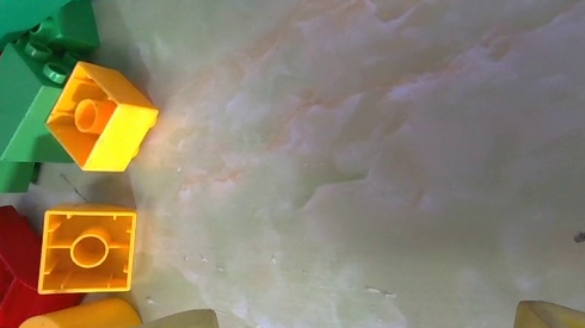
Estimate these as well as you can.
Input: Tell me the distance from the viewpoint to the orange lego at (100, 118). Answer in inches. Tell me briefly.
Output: The range from the camera to the orange lego at (100, 118) is 7.2 in.
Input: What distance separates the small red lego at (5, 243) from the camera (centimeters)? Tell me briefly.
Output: Looking through the camera, the small red lego at (5, 243) is about 20.2 cm away.
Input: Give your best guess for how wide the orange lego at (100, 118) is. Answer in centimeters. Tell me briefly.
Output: The real width of the orange lego at (100, 118) is roughly 3.7 cm.
